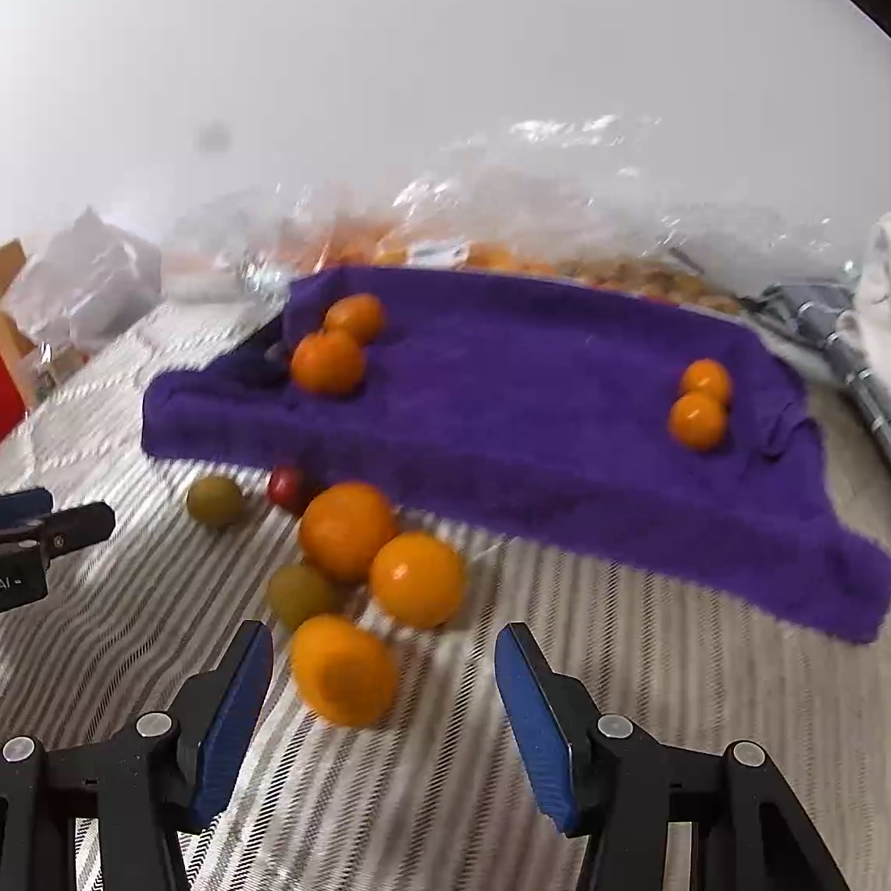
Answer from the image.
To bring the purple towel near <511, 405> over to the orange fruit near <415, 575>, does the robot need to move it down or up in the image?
down
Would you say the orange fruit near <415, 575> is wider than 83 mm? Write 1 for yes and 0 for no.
0
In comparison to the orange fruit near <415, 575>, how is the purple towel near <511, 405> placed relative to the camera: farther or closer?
farther
